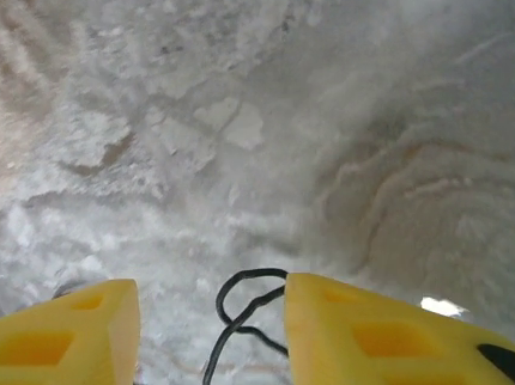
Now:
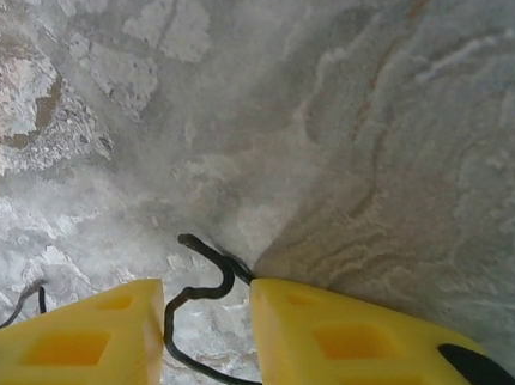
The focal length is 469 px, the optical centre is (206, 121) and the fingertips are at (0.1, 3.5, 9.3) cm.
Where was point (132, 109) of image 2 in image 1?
[189, 169]
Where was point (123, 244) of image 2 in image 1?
[159, 265]
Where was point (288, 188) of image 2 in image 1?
[303, 247]
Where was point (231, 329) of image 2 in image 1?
[240, 344]
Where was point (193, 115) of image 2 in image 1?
[238, 183]
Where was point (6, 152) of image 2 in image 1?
[68, 176]
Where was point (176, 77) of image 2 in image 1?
[230, 155]
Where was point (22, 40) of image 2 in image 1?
[104, 100]
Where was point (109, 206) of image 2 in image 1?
[153, 234]
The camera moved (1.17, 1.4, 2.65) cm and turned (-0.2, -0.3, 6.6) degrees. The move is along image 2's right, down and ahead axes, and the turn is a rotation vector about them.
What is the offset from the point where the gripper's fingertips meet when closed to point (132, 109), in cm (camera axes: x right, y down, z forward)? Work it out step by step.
In image 1: (189, 169)
Lens distortion: small
With the camera's turn undone = (189, 169) rotated by (0.2, 0.3, -6.6) degrees = (197, 169)
Disparity in x = 197 − 132 = 65 px
Pixels from centre = 197 − 206 = -9 px
Depth = (focal length × move right − pixels from centre × move ahead) ÷ disparity = (469 × 1.17 − (-9) × 2.65) ÷ 65 = (548.73 − (-23.85)) ÷ 65 = 572.58 ÷ 65 = 8.8 cm
Right of the camera = (x − centre x) × depth ÷ focal length = (132 − 206) × 8.8 ÷ 469 = -1.4 cm
Down from the camera = (y − centre y) × depth ÷ focal length = (109 − 121) × 8.8 ÷ 469 = -0.2 cm
Offset = (right, down, depth) − fingertips = (-1.4, -0.2, 8.8) − (0.1, 3.5, 9.3) = (-1.5, -3.7, -0.5) cm
Between the fingers? no
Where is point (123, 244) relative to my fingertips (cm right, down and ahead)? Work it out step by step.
In image 1: (159, 265)
Lens distortion: small
With the camera's turn undone = (159, 265) rotated by (0.2, 0.3, -6.6) degrees = (178, 267)
Disparity in x = 178 − 123 = 55 px
Pixels from centre = 178 − 206 = -28 px
Depth = (focal length × move right − pixels from centre × move ahead) ÷ disparity = (469 × 1.17 − (-28) × 2.65) ÷ 55 = (548.73 − (-74.2)) ÷ 55 = 622.93 ÷ 55 = 11.3 cm
Right of the camera = (x − centre x) × depth ÷ focal length = (123 − 206) × 11.3 ÷ 469 = -2.0 cm
Down from the camera = (y − centre y) × depth ÷ focal length = (244 − 121) × 11.3 ÷ 469 = 3.0 cm
Offset = (right, down, depth) − fingertips = (-2.0, 3.0, 11.3) − (0.1, 3.5, 9.3) = (-2.1, -0.5, 2.0) cm
Between the fingers? no
